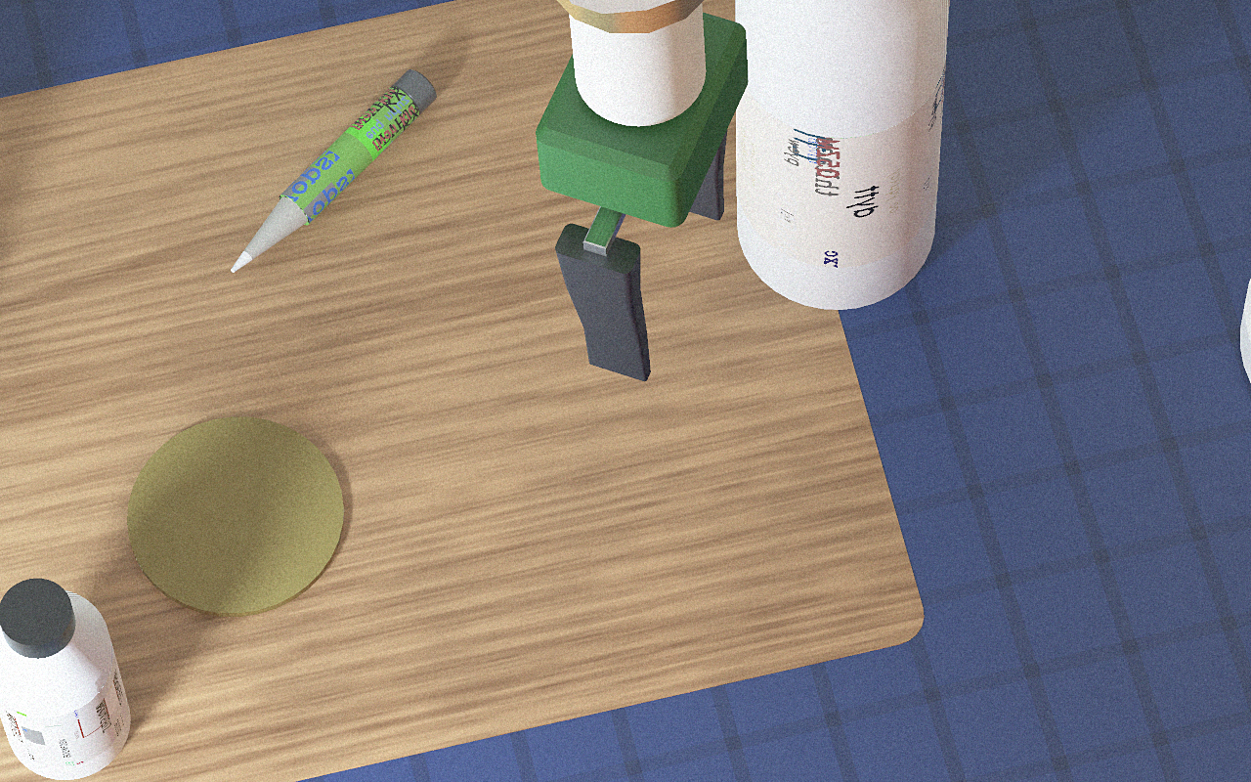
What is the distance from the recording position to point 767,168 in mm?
2217

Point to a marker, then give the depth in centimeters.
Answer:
[343,161], 232.5 centimeters

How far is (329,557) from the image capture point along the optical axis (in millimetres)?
2254

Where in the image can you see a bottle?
[59,682]

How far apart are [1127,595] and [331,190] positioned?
15.57 inches

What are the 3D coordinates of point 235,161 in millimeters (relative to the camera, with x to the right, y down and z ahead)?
(-175, -103, 2346)

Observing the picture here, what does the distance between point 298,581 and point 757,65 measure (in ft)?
1.006

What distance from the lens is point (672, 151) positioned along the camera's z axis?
6.037ft

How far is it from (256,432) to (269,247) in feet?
0.291

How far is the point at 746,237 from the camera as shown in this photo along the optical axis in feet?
7.548

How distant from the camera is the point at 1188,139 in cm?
234.1

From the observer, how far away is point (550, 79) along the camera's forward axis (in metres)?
2.362

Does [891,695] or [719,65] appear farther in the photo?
[891,695]

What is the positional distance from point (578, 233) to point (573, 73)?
5.9 centimetres

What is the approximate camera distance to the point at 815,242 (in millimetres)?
2253

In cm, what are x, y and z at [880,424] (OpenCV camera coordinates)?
(11.1, 1.5, 228.2)

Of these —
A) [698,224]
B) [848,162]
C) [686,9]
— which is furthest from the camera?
[698,224]

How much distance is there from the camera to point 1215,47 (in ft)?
7.748

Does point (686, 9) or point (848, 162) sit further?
point (848, 162)
